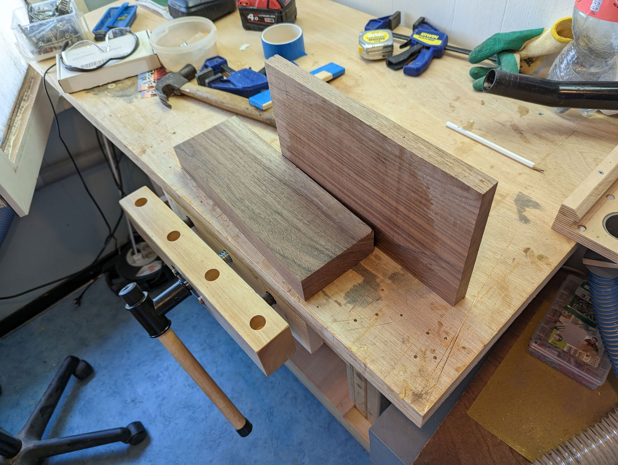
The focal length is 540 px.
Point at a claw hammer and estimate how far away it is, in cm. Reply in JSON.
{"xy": [207, 95], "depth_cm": 107.5}
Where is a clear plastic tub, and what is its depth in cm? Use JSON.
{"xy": [561, 355], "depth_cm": 95.0}
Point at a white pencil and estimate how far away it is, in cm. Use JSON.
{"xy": [493, 146], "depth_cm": 92.3}
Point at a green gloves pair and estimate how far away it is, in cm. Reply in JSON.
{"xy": [520, 50], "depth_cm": 105.2}
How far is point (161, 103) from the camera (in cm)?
110.8
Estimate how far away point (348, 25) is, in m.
1.283
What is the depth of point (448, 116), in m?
0.994
